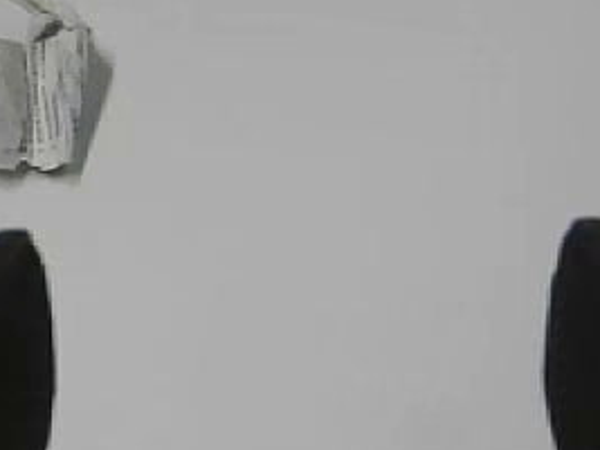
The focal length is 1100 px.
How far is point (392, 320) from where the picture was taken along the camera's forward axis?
14.35 inches

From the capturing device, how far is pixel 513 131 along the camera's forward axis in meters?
0.402

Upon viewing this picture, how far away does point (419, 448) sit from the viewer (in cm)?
34.5

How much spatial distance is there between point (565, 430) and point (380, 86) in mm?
300

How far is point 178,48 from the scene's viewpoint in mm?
420

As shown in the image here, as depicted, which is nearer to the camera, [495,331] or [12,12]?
[495,331]

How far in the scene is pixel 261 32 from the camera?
0.424 meters

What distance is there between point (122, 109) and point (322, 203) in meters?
0.084

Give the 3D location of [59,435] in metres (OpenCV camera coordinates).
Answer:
(-0.072, 0.062, 0.346)

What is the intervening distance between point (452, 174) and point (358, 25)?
0.248 feet

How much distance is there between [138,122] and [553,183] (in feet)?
0.496

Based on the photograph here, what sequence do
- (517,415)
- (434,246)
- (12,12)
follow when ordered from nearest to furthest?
(517,415) → (434,246) → (12,12)

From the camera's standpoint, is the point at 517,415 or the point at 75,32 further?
the point at 75,32

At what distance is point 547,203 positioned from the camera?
1.270ft

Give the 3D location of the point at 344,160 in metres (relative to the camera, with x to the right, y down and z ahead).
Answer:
(0.016, -0.023, 0.395)

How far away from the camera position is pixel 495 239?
0.380 metres

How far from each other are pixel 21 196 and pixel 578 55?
0.214 metres

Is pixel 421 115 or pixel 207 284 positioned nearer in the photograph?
pixel 207 284

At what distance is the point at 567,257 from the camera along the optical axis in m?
0.114

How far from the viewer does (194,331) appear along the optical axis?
362 millimetres

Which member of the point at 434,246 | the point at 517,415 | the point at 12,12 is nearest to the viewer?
the point at 517,415

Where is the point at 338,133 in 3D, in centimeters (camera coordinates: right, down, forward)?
(1.4, -3.3, 40.1)

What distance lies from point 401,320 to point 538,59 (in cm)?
12.3
